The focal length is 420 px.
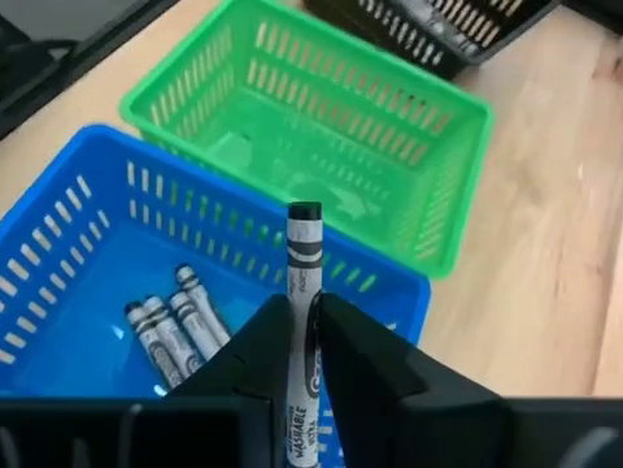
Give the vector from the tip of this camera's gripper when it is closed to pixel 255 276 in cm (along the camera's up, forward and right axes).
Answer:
(-0.1, 9.3, -2.7)

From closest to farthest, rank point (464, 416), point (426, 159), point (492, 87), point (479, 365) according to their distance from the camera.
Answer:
1. point (464, 416)
2. point (479, 365)
3. point (426, 159)
4. point (492, 87)

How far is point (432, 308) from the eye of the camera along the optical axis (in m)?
0.229

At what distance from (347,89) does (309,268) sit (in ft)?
0.558

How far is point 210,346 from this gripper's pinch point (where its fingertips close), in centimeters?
8.8

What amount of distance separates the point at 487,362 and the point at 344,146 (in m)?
0.143

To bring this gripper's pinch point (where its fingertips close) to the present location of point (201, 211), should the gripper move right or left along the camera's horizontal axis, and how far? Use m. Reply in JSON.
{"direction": "left", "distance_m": 0.048}

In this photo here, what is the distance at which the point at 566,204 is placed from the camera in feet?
0.950

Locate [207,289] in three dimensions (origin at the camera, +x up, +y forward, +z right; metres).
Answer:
(-0.027, 0.199, -0.051)

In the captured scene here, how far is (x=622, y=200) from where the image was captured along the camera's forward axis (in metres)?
0.304

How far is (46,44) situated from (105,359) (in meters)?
0.192

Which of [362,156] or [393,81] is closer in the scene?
[393,81]

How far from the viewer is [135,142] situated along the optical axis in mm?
163

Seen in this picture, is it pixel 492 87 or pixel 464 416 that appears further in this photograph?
pixel 492 87

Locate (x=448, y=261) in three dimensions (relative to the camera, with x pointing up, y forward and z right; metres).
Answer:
(-0.011, 0.173, 0.054)

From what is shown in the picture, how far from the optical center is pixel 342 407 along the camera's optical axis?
0.283ft

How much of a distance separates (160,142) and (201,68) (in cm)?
6.7

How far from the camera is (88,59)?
0.247 m

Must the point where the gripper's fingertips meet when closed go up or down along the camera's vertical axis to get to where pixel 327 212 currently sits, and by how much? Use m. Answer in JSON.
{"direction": "up", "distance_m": 0.031}

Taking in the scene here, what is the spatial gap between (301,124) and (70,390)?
189mm

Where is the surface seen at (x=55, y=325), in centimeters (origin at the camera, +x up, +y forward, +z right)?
(-4.0, 17.2, -11.2)

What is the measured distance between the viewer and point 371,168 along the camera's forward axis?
260 millimetres

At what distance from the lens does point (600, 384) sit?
0.234 metres

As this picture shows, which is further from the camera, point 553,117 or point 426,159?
point 553,117

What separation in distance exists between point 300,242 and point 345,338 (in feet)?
0.089

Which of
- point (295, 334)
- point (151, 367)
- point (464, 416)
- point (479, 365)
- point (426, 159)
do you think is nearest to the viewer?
point (464, 416)

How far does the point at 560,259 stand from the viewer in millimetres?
267
